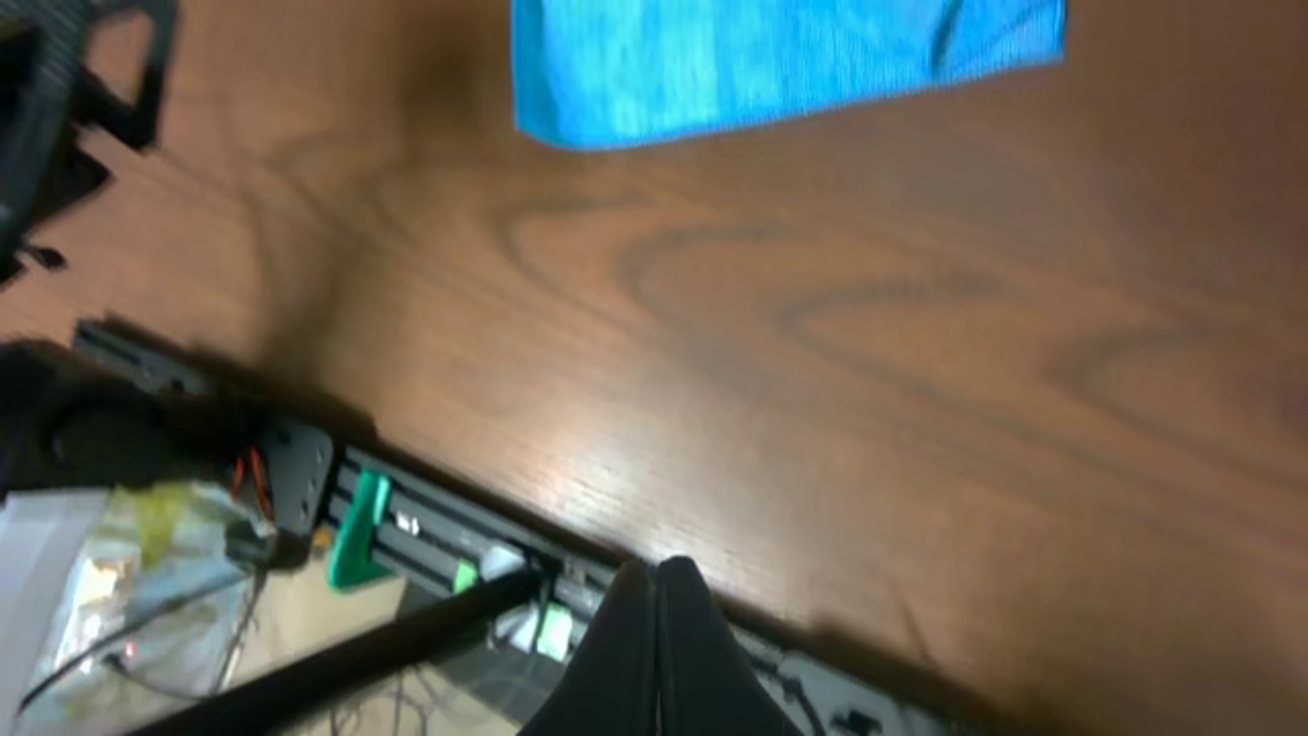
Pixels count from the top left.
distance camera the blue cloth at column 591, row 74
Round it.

It's roughly 0.41m from the lens.

